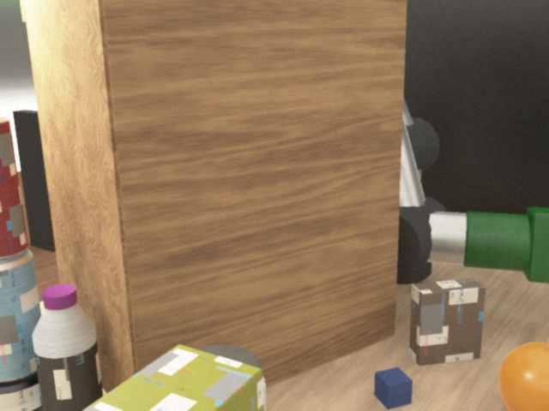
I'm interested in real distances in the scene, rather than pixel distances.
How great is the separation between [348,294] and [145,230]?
263 mm

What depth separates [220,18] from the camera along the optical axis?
20.33 inches

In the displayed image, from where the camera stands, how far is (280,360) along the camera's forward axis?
2.102 ft

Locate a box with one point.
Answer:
(446, 321)

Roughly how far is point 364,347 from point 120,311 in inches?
11.95

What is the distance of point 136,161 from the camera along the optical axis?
1.643 feet

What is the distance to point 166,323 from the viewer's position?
0.551m

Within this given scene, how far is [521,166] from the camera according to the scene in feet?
3.547

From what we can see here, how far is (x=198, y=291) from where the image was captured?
1.848ft

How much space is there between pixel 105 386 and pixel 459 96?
0.807 metres

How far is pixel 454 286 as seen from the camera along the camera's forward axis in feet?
2.184

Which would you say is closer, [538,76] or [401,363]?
[401,363]

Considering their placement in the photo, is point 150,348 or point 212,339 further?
point 212,339

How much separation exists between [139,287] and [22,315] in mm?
141

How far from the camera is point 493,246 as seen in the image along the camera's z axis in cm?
72.5

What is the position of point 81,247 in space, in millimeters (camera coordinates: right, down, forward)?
(-197, 42, 618)

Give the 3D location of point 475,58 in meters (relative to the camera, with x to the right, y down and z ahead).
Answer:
(0.359, -0.262, 1.083)

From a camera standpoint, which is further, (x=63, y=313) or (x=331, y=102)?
(x=331, y=102)
